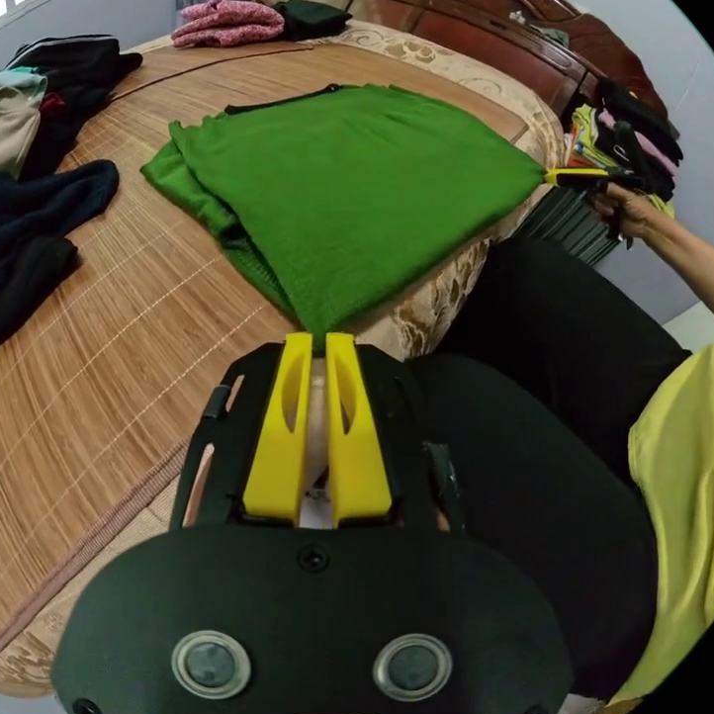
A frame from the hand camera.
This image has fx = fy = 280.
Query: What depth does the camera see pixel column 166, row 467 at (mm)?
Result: 195 mm
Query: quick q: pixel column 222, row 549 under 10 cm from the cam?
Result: yep
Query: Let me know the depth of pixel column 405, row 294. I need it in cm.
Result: 32.1 cm
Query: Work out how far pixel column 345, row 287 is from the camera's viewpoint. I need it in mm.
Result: 274 mm
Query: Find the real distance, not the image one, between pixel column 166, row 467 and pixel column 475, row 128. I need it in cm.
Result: 83.1 cm
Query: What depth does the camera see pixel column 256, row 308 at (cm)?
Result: 27.0 cm
